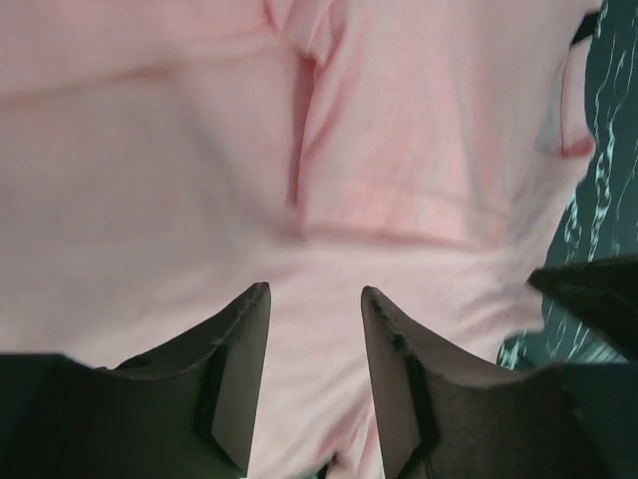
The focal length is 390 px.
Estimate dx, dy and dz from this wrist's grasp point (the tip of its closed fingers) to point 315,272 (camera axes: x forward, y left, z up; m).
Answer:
(0.041, 0.001, 0.005)

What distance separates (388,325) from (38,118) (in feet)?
0.38

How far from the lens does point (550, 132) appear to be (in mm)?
263

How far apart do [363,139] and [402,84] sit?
0.105 feet

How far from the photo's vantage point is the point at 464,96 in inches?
8.04

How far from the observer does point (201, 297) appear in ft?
0.53

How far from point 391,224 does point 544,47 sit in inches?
5.60

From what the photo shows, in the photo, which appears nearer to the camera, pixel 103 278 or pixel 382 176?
pixel 103 278

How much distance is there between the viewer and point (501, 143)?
23.6 centimetres

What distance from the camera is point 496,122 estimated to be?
0.23 metres

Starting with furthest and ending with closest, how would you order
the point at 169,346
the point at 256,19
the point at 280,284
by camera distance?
the point at 280,284
the point at 256,19
the point at 169,346

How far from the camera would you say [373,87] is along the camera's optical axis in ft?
0.56

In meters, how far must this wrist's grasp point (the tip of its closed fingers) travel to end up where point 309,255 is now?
0.04

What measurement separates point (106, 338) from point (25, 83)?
3.50 inches

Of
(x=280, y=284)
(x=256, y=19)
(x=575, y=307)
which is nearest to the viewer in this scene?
(x=256, y=19)

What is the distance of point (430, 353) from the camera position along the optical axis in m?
0.08

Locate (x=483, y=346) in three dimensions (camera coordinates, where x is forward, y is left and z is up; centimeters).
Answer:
(30.9, -13.1, -8.3)

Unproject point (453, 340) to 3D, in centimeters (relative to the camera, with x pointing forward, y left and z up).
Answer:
(27.7, -9.5, -7.0)

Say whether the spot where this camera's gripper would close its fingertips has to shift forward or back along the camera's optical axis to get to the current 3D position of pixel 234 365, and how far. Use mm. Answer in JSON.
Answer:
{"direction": "back", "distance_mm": 67}

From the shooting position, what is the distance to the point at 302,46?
5.74 inches

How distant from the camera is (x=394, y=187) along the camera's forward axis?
0.647 ft

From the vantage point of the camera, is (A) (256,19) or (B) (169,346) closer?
(B) (169,346)

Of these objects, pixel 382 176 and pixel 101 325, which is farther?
pixel 382 176

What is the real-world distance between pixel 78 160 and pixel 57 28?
3.7 cm

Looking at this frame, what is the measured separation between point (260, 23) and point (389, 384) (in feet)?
0.41

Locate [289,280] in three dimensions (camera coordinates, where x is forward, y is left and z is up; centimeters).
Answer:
(18.3, 1.5, -1.8)

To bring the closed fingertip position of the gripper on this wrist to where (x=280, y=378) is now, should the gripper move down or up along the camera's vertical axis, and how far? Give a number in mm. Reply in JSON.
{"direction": "down", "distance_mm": 51}
